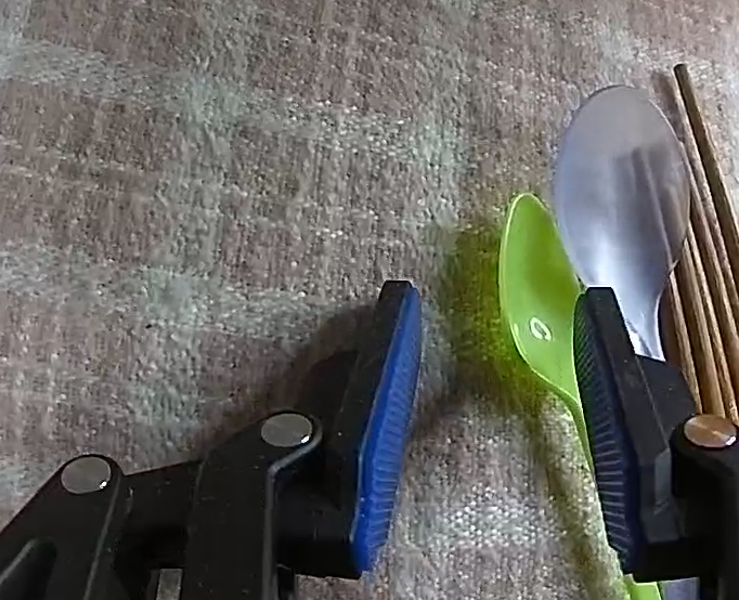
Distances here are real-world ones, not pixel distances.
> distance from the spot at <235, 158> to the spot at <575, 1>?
9.8cm
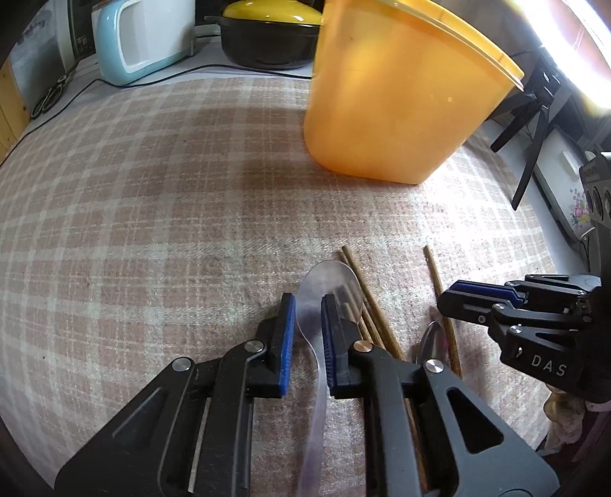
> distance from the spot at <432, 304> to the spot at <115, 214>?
23.3cm
